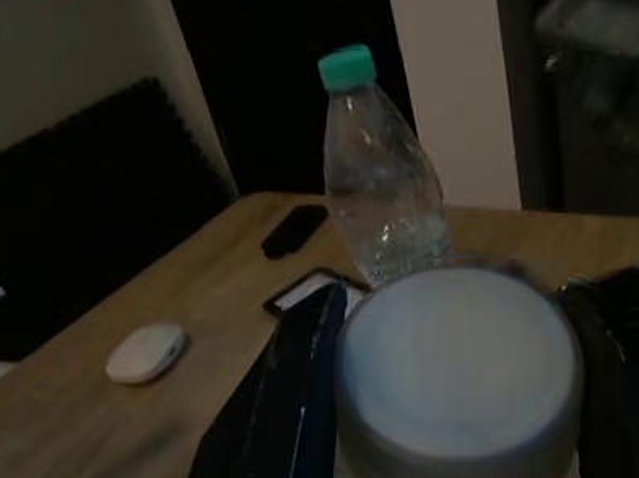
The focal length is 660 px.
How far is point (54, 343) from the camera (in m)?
0.57
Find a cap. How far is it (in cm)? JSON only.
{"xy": [348, 69], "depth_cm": 36.6}
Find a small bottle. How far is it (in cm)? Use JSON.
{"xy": [384, 192], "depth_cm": 38.1}
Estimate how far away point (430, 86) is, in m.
0.90
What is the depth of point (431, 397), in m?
0.09
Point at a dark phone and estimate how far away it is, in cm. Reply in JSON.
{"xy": [286, 239], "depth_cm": 64.1}
